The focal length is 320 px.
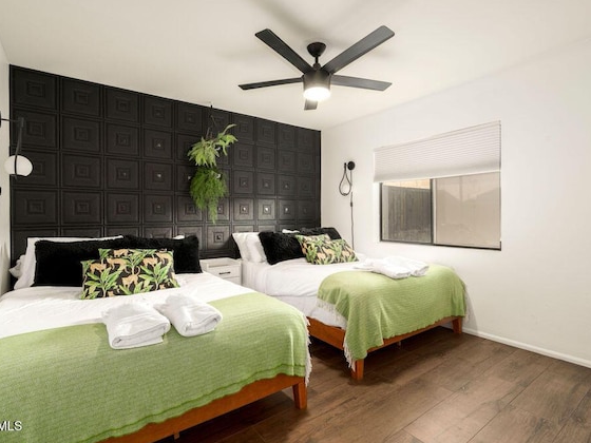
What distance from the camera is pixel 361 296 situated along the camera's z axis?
94.4 inches

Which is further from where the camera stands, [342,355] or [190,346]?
[342,355]

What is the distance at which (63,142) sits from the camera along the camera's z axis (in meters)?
2.86

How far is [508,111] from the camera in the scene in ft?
9.77

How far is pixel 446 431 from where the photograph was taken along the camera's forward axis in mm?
1798

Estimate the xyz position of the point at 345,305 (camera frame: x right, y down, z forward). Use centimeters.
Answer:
(38, 64, 245)

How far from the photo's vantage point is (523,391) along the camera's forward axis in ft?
7.26

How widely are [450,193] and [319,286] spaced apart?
2.37 m

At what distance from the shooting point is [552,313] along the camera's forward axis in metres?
2.75

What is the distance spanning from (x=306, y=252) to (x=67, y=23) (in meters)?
2.78

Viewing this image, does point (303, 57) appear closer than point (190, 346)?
No

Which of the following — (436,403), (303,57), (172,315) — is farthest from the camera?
(303,57)

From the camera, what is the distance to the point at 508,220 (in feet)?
9.83

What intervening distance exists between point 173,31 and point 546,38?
2767 mm

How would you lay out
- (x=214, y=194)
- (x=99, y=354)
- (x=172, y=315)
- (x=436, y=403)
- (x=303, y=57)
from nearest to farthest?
(x=99, y=354)
(x=172, y=315)
(x=436, y=403)
(x=303, y=57)
(x=214, y=194)

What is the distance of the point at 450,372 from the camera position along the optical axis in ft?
8.10

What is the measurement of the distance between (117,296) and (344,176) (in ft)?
10.7

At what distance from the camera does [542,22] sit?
7.42 feet

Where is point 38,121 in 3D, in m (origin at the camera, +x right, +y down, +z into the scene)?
(-2.30, -0.89, 2.73)

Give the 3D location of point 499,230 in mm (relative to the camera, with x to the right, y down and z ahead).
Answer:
(2103, 93, 3370)

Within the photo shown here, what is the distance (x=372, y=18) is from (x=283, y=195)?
2605 millimetres

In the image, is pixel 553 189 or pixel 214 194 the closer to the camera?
pixel 553 189

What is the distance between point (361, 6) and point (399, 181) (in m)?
2.48
